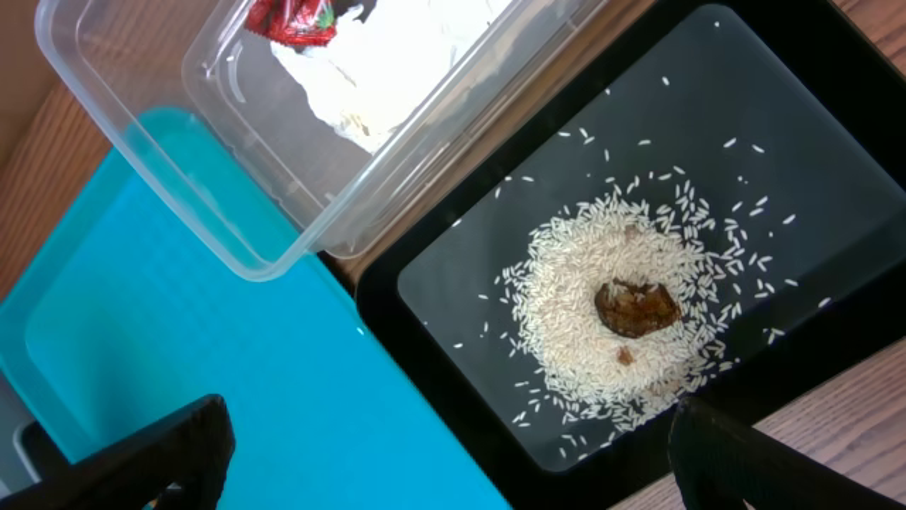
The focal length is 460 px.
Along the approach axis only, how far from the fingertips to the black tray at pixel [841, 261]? around 0.144 m
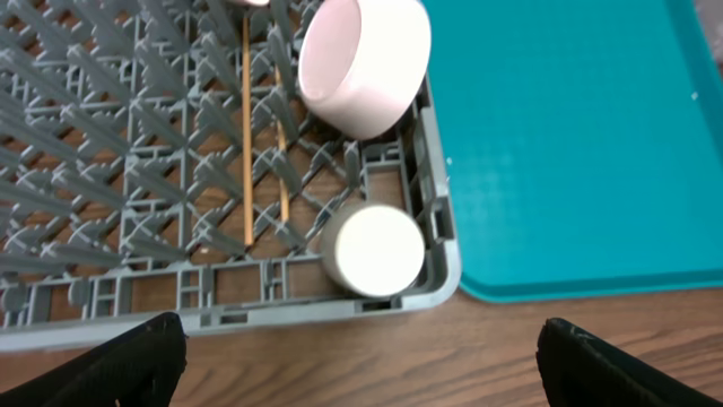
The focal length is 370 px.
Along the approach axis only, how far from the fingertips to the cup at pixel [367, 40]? around 0.196 m
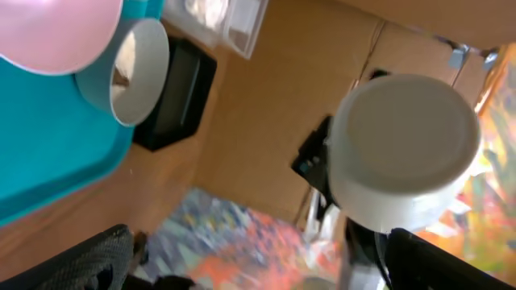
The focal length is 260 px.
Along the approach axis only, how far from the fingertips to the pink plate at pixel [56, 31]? around 0.135 m
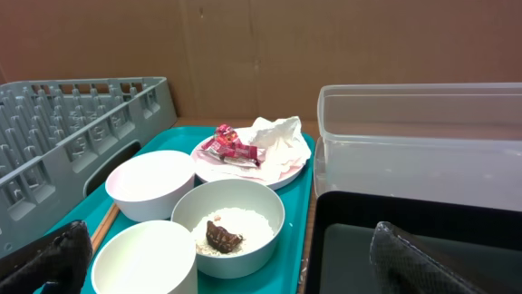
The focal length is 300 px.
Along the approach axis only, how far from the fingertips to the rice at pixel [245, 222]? around 0.196 m
